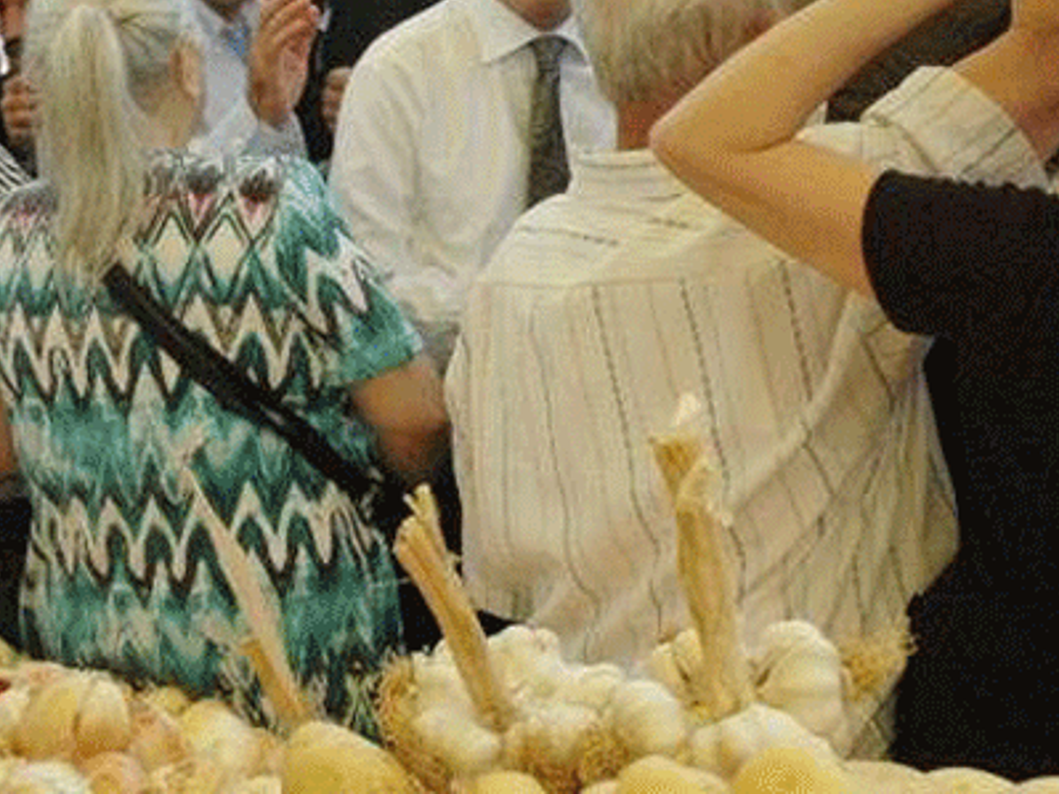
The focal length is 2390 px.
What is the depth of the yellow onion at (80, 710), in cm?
204.7
